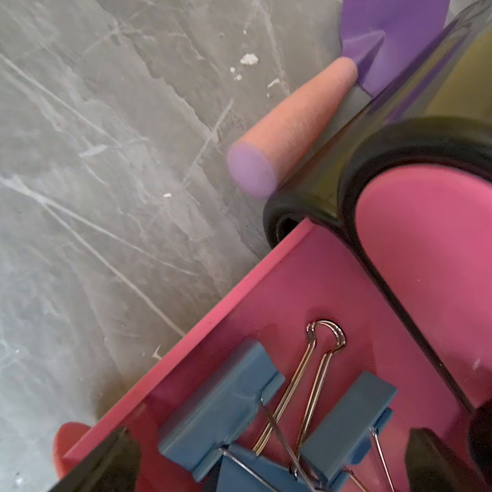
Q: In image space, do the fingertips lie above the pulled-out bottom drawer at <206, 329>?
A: No.
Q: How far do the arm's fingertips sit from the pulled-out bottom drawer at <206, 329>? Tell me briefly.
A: Roughly 4.0 centimeters.
